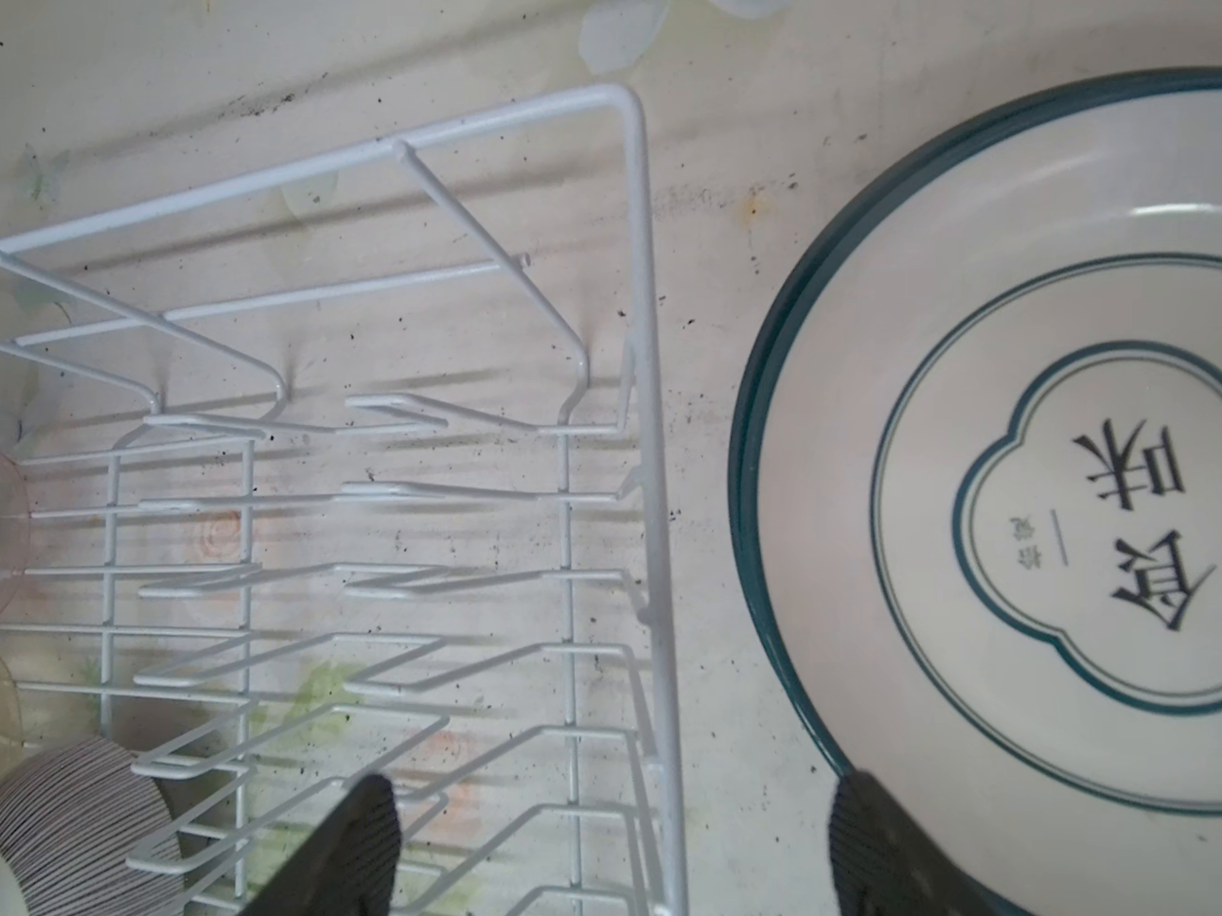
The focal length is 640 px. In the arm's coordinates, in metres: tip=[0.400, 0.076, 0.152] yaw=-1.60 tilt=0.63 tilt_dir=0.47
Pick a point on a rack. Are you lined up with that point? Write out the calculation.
Rack: at (534, 769)
Going straight down, the gripper lands at: (738, 629)
Gap right in the picture ≈ -0.080 m
Gap up in the picture ≈ -0.054 m
Picture right, in the arm's axes = (cos(yaw), sin(yaw)) = (cos(-1.60), sin(-1.60)) = (-0.029, -1.000)
Picture up, in the arm's axes = (-sin(yaw), cos(yaw)) = (1.000, -0.029)
Move = gap right × picture right + gap up × picture up = -0.080 × (-0.029, -1.000) + (-0.054) × (1.000, -0.029) = (-0.052, 0.082) m
New position = tip + move = (0.400, 0.076) + (-0.052, 0.082) = (0.348, 0.158) m
Length of the move = √((-0.052)² + 0.082²) = 0.097 m
Lined up (within 0.02 m)? 0.097 ≥ 0.02, so no
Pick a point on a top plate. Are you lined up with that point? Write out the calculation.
Top plate: at (1134, 438)
Going straight down, the gripper lands at: (738, 629)
Gap right in the picture ≈ 0.108 m
Gap up in the picture ≈ 0.057 m
Picture right, in the arm's axes = (cos(yaw), sin(yaw)) = (cos(-1.60), sin(-1.60)) = (-0.029, -1.000)
Picture up, in the arm's axes = (-sin(yaw), cos(yaw)) = (1.000, -0.029)
Move = gap right × picture right + gap up × picture up = 0.108 × (-0.029, -1.000) + 0.057 × (1.000, -0.029) = (0.054, -0.110) m
New position = tip + move = (0.400, 0.076) + (0.054, -0.110) = (0.454, -0.034) m
Length of the move = √(0.054² + (-0.110)²) = 0.123 m
Lined up (within 0.02 m)? 0.123 ≥ 0.02, so no
